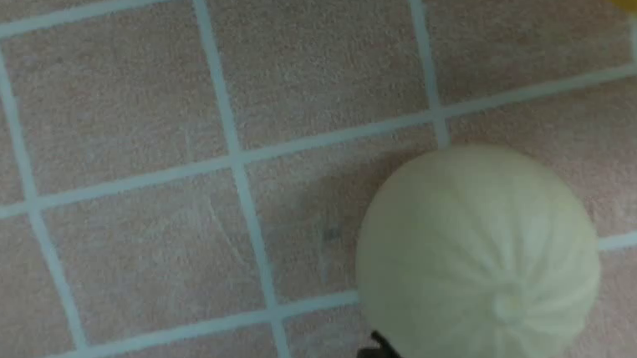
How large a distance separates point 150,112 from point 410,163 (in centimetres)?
6.3

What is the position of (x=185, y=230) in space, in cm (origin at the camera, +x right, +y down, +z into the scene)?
(-3.3, 1.3, 18.4)

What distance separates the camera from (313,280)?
7.37 inches

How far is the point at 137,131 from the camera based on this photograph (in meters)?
0.180

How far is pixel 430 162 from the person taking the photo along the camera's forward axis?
174mm

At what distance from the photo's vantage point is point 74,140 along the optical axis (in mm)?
180

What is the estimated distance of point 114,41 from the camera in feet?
0.583

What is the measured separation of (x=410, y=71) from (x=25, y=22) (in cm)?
9.1

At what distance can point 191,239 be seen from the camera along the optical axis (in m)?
0.184

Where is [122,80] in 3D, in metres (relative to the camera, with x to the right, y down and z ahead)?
(-0.046, -0.023, 0.179)

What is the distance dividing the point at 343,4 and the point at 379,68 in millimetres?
17

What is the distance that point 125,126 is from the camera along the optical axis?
180 millimetres

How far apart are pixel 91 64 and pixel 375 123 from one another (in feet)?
0.225

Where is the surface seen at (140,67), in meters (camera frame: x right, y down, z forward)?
(-0.042, -0.026, 0.179)

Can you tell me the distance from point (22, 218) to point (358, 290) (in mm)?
83

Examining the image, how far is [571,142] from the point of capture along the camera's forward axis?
18.6cm

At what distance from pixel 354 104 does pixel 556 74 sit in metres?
0.048

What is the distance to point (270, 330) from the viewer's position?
188 mm
